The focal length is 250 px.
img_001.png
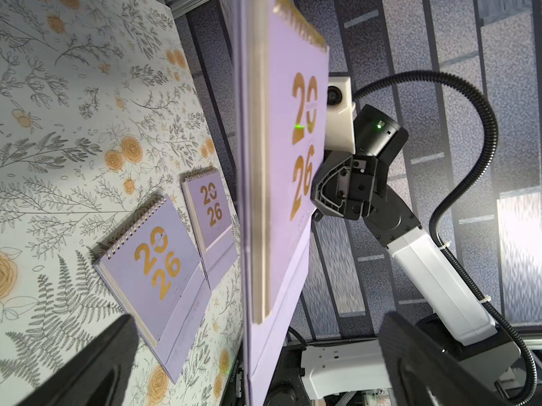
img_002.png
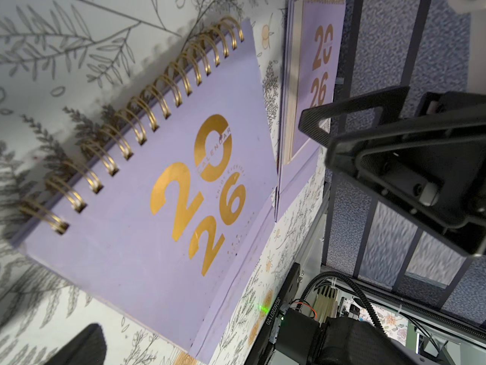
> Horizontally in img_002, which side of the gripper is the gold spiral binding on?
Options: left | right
left
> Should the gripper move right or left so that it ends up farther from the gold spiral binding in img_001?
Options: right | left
right
